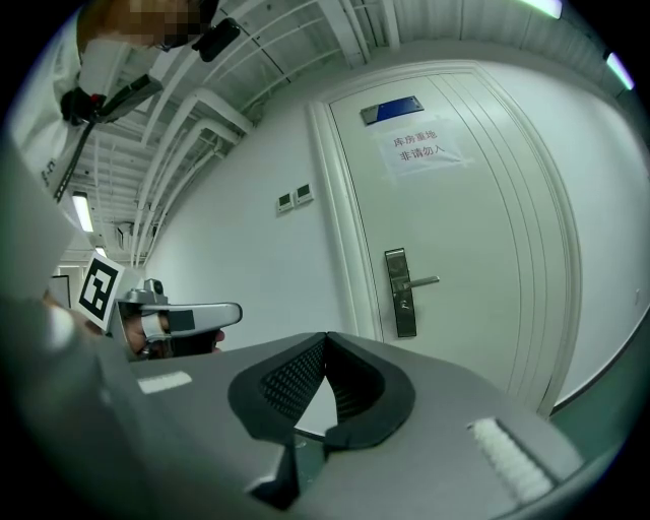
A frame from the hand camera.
**Question:** Can you tell if the spot at (x=192, y=244) is closer to the camera than the lock plate at (x=400, y=294)?
**Answer:** no

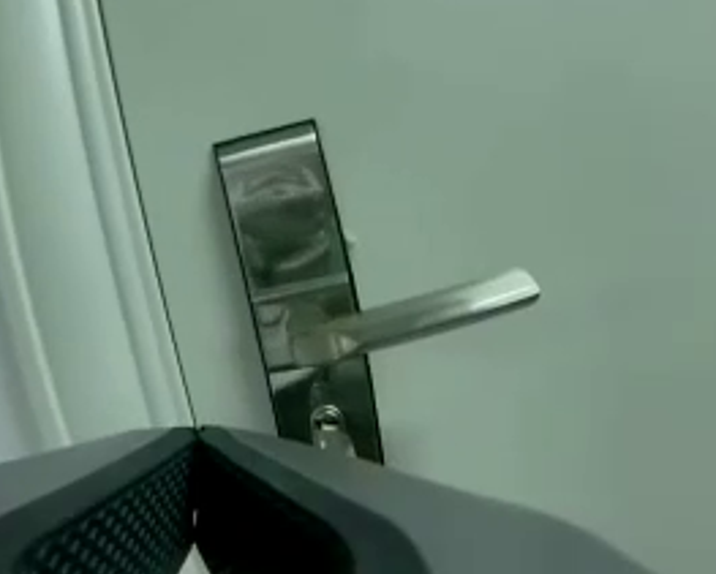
**Question:** Can you tell if the spot at (x=521, y=297) is closer to the camera than the small key at (x=330, y=423)?
**Answer:** yes

